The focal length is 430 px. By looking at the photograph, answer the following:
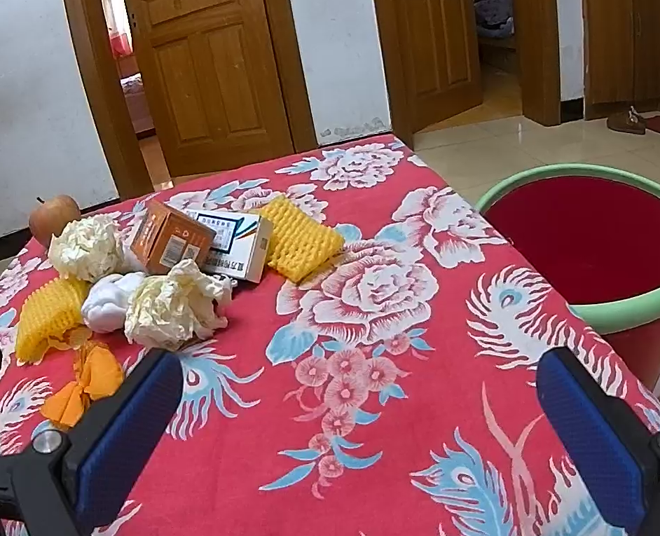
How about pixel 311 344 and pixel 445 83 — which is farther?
pixel 445 83

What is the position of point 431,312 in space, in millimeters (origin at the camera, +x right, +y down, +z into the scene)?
(63, 28, 262)

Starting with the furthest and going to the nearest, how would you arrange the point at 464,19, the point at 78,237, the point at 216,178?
the point at 464,19, the point at 216,178, the point at 78,237

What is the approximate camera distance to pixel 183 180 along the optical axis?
224.4 cm

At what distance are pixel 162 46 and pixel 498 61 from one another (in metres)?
2.745

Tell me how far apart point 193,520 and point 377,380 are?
121mm

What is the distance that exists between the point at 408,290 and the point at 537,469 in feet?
0.495

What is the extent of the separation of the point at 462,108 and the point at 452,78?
0.213 m

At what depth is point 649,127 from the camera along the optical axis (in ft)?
5.959

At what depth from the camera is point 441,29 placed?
2073 millimetres

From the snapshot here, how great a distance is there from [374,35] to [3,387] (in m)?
1.840

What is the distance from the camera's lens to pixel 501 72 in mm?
3046

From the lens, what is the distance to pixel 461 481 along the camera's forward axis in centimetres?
16.7

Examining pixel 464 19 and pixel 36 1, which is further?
pixel 464 19

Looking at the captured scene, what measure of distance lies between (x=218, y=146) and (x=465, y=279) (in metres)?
2.099

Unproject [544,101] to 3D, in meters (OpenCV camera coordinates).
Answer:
(1.144, -0.875, 1.976)

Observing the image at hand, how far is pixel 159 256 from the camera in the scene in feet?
0.940

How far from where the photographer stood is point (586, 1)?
1.624m

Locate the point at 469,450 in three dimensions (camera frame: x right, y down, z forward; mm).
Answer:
(62, 85, 178)

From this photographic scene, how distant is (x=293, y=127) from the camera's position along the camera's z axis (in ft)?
6.104

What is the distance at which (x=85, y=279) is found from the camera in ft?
0.993

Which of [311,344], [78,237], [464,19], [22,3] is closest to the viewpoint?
[311,344]

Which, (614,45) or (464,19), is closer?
(614,45)
